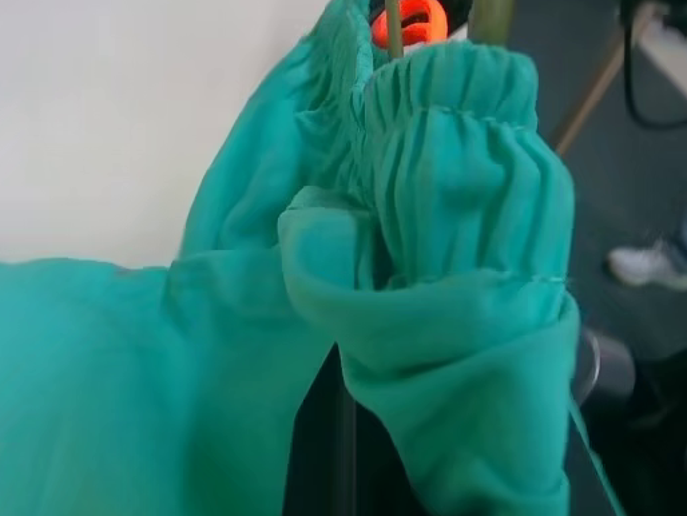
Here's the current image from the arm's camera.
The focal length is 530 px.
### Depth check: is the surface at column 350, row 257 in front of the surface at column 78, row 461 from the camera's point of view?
yes

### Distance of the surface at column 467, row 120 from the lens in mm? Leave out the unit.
63

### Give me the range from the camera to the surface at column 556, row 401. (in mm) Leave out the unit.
56

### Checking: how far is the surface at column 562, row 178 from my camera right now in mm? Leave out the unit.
61

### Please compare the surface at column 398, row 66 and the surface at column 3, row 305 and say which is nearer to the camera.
surface at column 398, row 66

